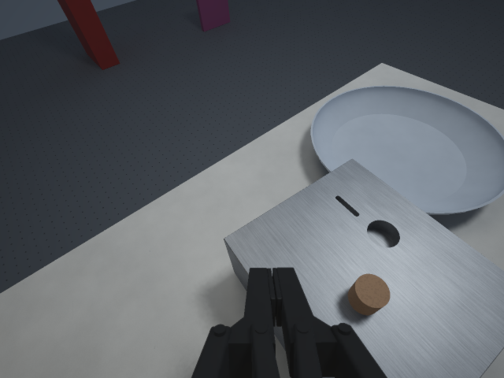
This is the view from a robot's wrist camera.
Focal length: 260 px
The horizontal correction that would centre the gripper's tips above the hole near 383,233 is 0.101 meters.
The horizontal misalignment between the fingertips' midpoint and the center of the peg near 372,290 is 0.062 meters.
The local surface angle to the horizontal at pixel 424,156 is 0 deg.
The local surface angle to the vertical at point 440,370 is 90 deg.
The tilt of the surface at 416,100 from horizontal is 46 deg.
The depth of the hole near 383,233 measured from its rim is 0.013 meters.
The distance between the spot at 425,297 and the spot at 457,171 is 0.235 meters.
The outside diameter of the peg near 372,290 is 0.020 meters.
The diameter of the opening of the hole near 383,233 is 0.024 meters.
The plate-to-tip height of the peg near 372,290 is 0.019 meters.
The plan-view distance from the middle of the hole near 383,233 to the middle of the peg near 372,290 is 0.055 meters.
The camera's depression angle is 52 deg.
